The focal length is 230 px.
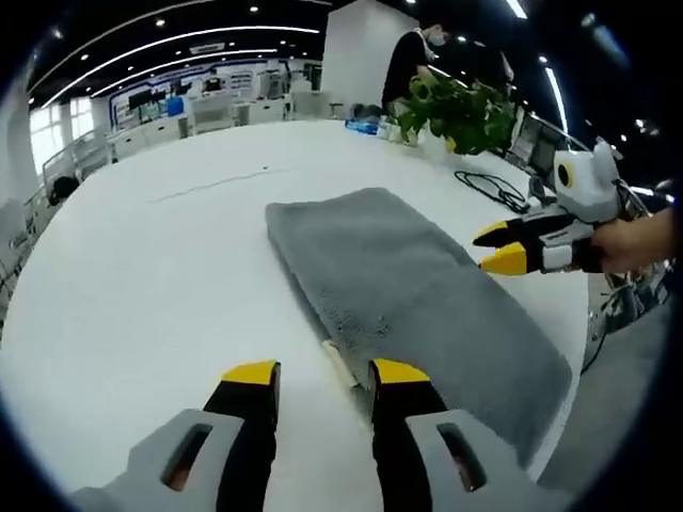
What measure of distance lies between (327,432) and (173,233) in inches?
10.92

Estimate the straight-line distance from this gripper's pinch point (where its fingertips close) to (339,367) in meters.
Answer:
0.032

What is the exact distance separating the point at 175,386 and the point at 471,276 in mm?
277

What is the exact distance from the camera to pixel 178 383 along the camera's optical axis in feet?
0.381

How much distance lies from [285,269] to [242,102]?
277.5 cm

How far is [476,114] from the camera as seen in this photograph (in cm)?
42.2

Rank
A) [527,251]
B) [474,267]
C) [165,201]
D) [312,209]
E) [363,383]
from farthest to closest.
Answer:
[165,201]
[312,209]
[474,267]
[527,251]
[363,383]

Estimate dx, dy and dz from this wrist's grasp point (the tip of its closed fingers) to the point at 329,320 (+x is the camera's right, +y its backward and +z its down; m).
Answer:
(-0.001, -0.036, -0.006)

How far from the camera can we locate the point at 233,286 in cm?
18.9

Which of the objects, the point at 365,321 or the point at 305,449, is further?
the point at 365,321

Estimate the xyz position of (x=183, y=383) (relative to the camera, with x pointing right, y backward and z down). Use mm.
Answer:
(-109, -117, 89)

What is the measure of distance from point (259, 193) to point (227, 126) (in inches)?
94.38

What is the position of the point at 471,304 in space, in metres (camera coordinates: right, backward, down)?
(0.122, -0.174, 0.040)

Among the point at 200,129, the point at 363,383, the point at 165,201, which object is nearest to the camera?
the point at 363,383

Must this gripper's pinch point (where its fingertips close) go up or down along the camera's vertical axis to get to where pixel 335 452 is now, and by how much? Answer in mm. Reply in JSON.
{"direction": "down", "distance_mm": 67}

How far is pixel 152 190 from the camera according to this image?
1.069ft

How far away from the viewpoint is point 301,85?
101.15 inches

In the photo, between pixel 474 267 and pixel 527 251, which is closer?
pixel 527 251

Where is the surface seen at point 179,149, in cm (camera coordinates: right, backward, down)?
(-50.0, -54.0, -35.5)

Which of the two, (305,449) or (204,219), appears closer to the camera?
(305,449)

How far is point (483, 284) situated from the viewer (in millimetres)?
194

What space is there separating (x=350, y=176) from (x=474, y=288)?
29.4 cm

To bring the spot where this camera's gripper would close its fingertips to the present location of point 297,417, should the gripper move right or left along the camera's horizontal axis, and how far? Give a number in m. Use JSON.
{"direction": "left", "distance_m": 0.021}

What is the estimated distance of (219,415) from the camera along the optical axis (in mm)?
53

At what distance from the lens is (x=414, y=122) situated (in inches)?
21.13

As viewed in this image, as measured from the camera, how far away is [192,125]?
5.847ft

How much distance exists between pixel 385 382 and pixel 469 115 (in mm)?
657
